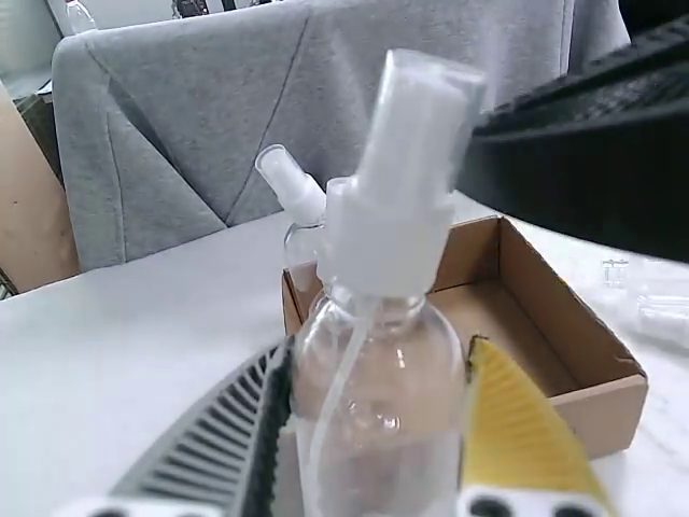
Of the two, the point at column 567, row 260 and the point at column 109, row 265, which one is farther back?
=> the point at column 109, row 265
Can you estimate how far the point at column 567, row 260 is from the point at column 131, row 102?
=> approximately 41.5 centimeters
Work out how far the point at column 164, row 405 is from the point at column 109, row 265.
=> approximately 26.1 centimeters
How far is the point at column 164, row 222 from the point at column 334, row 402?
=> approximately 46.2 centimeters
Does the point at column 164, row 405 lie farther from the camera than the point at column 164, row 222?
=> no
